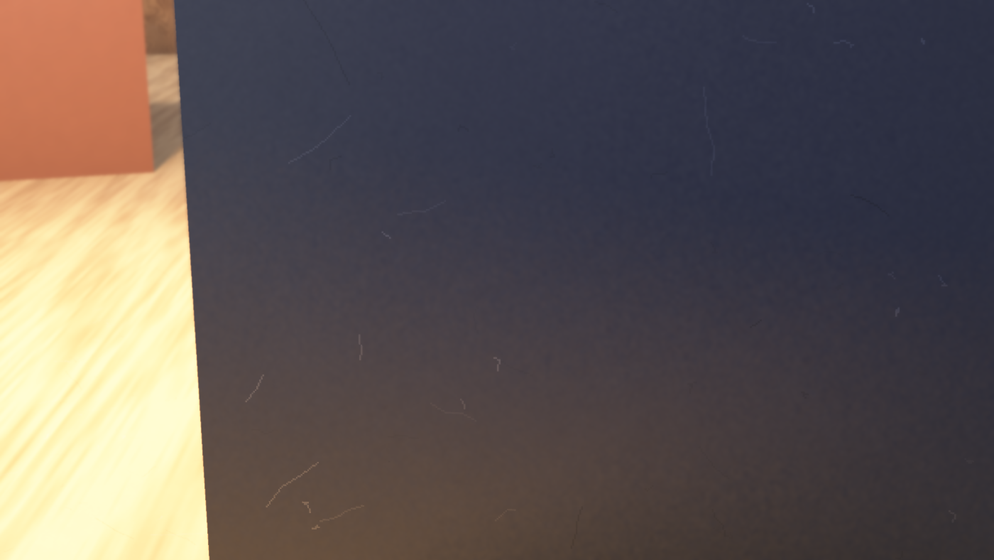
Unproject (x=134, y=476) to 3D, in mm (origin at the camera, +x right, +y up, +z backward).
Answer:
(-101, -55, -392)

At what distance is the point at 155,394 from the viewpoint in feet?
1.512

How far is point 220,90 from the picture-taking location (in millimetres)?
267

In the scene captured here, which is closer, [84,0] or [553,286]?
[553,286]

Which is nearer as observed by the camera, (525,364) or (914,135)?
(914,135)

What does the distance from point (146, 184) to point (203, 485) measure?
1.583 ft

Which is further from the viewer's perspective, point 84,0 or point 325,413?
point 84,0

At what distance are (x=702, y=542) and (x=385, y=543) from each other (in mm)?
63

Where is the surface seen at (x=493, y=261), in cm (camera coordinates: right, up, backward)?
(-0.1, 0.4, -26.7)

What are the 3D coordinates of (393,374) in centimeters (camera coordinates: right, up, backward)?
(-2.0, -1.9, -27.6)

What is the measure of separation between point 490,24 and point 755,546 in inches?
4.39

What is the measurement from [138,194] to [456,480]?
570 millimetres

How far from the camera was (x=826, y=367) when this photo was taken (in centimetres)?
26.1

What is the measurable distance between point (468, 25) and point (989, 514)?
13.3 cm

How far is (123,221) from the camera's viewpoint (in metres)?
0.733

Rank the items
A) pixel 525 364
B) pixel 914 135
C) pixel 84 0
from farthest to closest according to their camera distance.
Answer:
pixel 84 0 > pixel 525 364 > pixel 914 135

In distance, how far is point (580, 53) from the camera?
255mm

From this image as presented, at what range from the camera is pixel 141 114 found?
86.7 centimetres

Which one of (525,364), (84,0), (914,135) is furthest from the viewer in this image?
(84,0)

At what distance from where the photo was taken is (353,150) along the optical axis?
0.266m

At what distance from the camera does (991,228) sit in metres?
0.250

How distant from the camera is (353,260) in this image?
0.271m

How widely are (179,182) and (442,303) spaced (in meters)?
0.604
